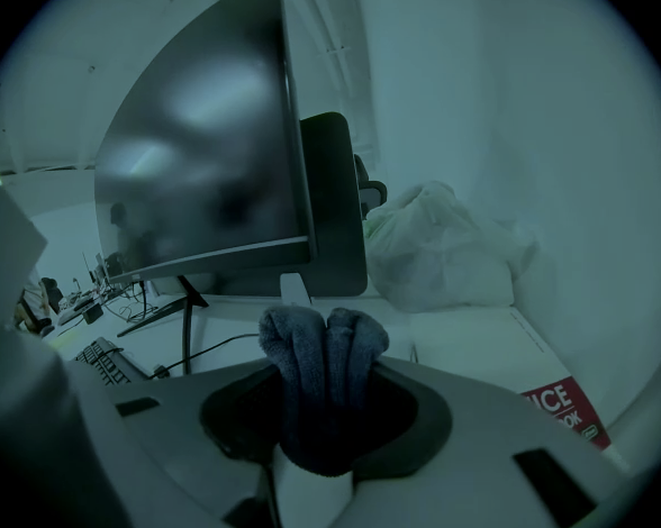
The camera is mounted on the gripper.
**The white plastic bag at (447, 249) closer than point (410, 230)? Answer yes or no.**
yes

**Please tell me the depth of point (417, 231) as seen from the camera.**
8.2 inches

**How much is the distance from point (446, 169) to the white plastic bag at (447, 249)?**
14.6 inches

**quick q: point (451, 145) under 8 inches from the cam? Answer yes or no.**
no

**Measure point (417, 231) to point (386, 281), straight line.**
3.1 inches

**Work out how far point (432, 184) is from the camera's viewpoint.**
9.2 inches

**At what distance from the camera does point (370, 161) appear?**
107.7 inches

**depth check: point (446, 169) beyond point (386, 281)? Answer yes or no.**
yes

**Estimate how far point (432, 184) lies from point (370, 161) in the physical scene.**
121.4 inches

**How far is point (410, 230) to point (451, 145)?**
13.4 inches

